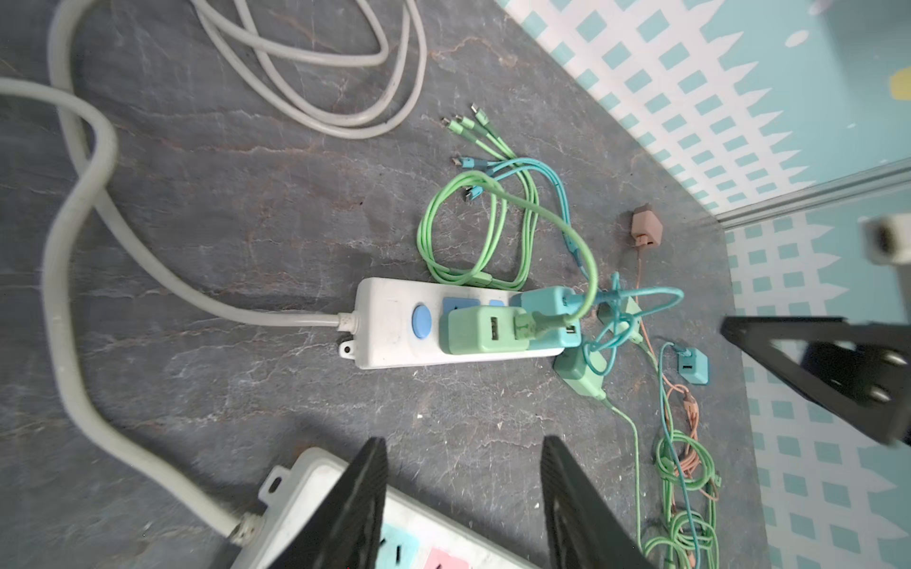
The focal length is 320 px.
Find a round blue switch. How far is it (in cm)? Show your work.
Position in the image: (422, 318)
Endpoints: (422, 304), (422, 338)
Size in the image = 338 − 304 = 34 px
True size ≈ 2.1 cm
Depth = focal length × true size / size in the image = 320 × 2.1 / 34 = 19.8 cm
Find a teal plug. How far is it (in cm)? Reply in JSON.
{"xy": [691, 358], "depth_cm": 46.5}
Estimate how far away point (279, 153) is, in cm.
20.4
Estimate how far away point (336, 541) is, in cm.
6.1
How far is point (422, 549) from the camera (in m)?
0.182
